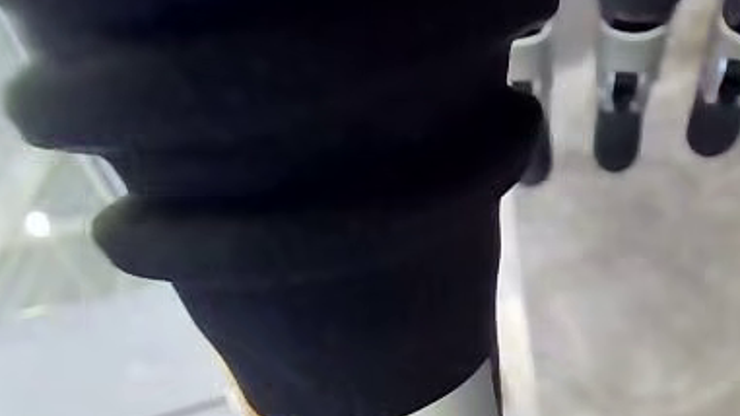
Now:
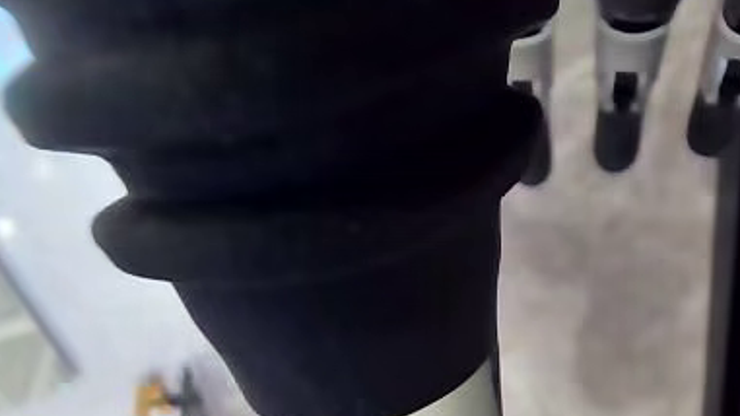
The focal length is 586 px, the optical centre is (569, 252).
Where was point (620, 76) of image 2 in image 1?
on the gripper
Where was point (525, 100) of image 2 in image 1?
on the gripper
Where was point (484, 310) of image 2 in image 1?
on the gripper
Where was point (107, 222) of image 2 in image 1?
on the gripper
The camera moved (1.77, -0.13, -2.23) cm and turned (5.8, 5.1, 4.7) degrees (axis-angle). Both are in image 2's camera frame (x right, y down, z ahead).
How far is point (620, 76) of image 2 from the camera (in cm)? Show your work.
In image 1: it moves with the camera, so can't triangulate
Estimated depth: about 18.3 cm
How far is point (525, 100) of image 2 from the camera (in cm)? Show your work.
In image 1: it moves with the camera, so can't triangulate
Estimated depth: about 12.4 cm
